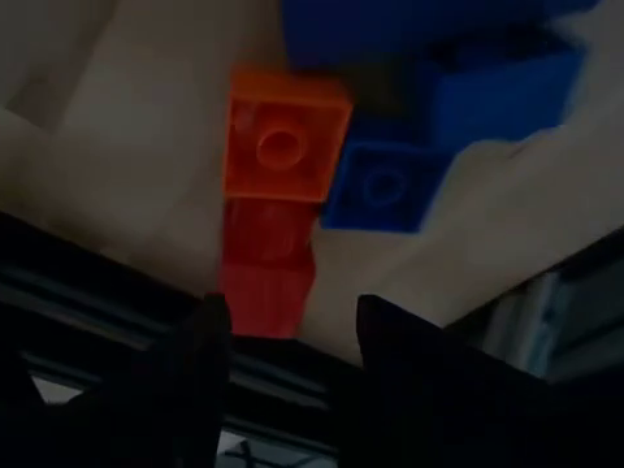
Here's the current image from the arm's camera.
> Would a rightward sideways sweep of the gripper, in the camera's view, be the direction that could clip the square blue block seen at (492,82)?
yes
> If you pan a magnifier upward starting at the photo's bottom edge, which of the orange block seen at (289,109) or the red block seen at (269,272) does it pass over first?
the red block
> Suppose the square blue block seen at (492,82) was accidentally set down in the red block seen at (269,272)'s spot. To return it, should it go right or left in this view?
right
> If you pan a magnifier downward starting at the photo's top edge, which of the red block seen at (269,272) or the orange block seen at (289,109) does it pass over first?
the orange block
